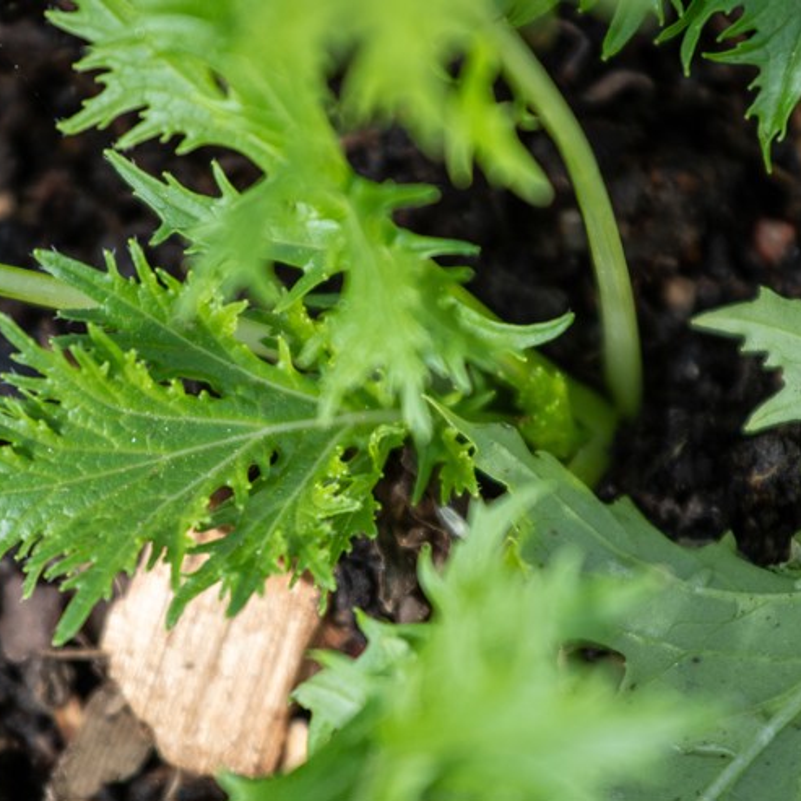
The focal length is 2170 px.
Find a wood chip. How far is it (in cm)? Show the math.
Location: (212, 670)
Endpoints: (108, 626), (288, 704)
Span in the image = √((288 - 108)² + (704 - 626)²) = 196 px
Actual span ≈ 2.2 cm
Depth = focal length · actual span / span in the image = 2170 · 2.2 / 196 = 24.4 cm
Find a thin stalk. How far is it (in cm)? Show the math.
Location: (593, 220)
Endpoints: (515, 31), (636, 411)
Span in the image = √((636 - 515)² + (411 - 31)²) = 399 px
Actual span ≈ 4.3 cm
Depth = focal length · actual span / span in the image = 2170 · 4.3 / 399 = 23.4 cm
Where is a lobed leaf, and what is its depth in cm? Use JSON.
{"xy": [163, 452], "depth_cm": 21.5}
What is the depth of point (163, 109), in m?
0.210
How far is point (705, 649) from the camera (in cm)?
21.4
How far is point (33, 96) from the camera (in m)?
0.277
